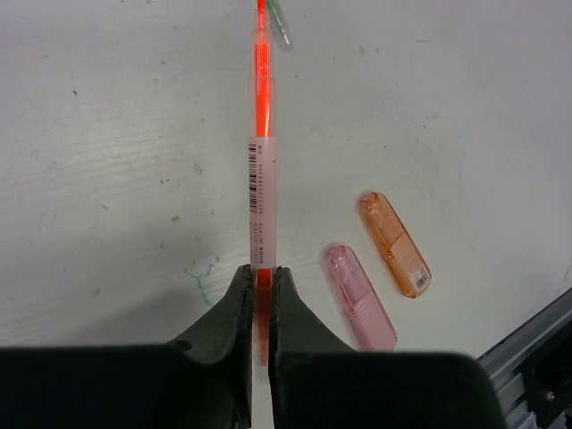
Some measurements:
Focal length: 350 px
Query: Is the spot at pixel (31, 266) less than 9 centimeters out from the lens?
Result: No
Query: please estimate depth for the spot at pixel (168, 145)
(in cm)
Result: Approx. 17.9 centimeters
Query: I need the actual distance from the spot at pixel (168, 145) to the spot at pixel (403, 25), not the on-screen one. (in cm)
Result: Approx. 20.0 centimeters
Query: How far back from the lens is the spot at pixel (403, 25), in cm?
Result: Approx. 26.1 centimeters
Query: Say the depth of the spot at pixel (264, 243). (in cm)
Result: Approx. 12.4 centimeters
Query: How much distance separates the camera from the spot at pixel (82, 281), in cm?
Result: Approx. 16.1 centimeters
